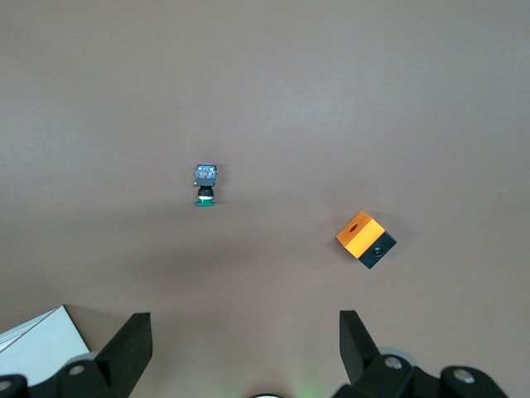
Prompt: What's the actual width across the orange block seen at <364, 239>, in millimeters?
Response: About 91 mm.

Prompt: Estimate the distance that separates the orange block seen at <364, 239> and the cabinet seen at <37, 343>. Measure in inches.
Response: About 24.4 in.

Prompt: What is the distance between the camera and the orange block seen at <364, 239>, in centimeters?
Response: About 57.2 cm.

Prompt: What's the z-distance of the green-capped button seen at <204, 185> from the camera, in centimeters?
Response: About 60.7 cm.

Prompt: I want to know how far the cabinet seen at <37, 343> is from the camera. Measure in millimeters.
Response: About 575 mm.

